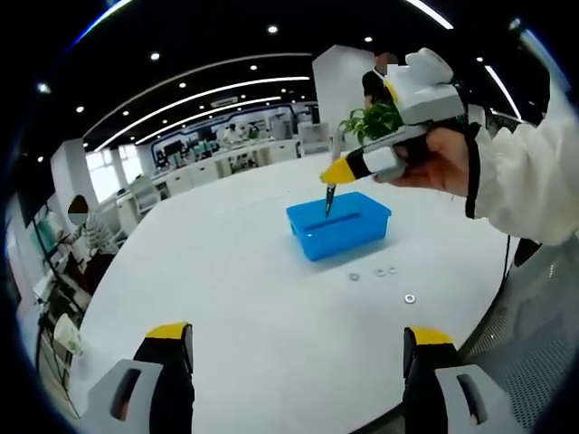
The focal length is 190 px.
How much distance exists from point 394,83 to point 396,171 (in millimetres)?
89

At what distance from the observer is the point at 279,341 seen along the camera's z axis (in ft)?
0.644

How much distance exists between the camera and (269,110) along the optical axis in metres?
4.567

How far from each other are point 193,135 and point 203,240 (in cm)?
563.5

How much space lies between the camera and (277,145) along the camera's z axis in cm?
251.1

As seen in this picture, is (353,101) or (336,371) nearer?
(336,371)

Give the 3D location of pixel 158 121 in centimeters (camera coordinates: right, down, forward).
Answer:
(-425.3, -339.6, 382.0)

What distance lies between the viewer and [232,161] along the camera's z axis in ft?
13.522

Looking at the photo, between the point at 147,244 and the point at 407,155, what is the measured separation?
671 mm

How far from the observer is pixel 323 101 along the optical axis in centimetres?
299.9

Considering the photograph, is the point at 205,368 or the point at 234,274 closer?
the point at 205,368

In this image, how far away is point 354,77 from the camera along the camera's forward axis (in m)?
2.122

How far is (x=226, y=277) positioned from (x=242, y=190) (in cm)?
48.6

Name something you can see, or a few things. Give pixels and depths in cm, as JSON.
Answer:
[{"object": "container", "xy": [339, 227], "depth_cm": 28.6}]

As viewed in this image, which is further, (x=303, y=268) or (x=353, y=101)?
(x=353, y=101)

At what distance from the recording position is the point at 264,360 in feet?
0.577

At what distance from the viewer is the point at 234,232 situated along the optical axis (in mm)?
429

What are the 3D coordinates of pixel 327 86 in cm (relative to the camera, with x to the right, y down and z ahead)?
(50.7, -268.8, 268.6)
